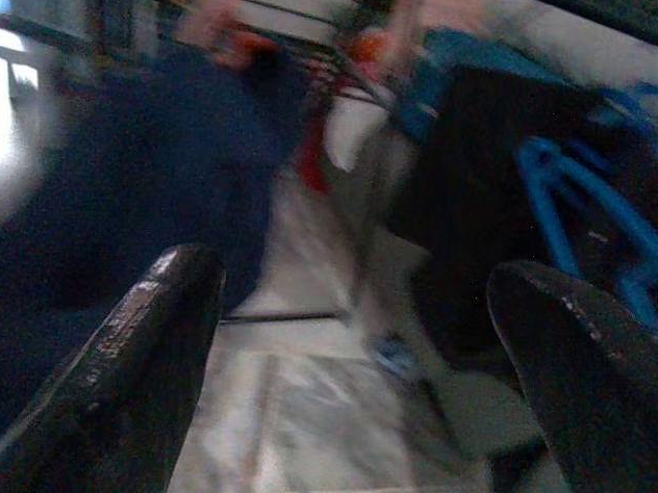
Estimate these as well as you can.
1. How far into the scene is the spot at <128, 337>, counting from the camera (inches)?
2.5 in
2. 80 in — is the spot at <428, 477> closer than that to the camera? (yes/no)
Yes
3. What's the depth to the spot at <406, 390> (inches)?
41.2 in
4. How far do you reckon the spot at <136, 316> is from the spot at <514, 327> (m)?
0.074 m
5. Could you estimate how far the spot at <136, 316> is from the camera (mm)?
67 mm
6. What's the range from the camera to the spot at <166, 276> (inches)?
3.1 in
